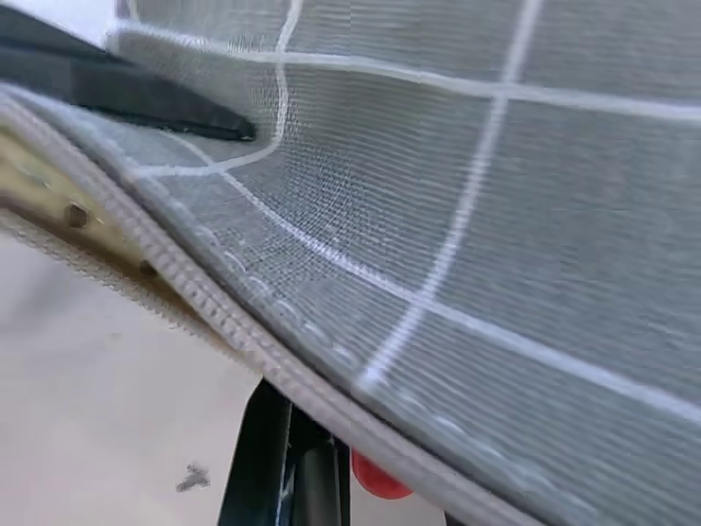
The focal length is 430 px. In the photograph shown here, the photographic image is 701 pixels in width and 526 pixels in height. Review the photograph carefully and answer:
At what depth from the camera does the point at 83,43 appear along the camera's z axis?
71mm

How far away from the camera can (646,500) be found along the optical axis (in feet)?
0.239

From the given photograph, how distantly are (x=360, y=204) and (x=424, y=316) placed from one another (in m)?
0.022

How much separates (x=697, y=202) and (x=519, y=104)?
0.126 ft

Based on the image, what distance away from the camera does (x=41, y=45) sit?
0.069 metres

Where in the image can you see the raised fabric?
[493, 219]

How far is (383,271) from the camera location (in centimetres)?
6.7

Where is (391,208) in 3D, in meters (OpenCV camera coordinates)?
(0.008, -0.009, 0.074)

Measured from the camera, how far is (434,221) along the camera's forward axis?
7.2 cm

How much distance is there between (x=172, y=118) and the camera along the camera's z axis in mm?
82

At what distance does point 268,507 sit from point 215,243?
0.037m

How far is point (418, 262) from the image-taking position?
0.226 feet

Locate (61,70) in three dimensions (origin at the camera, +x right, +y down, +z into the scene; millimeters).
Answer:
(-46, -31, 69)

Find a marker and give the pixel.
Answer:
(372, 477)

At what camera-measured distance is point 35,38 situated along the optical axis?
0.069m
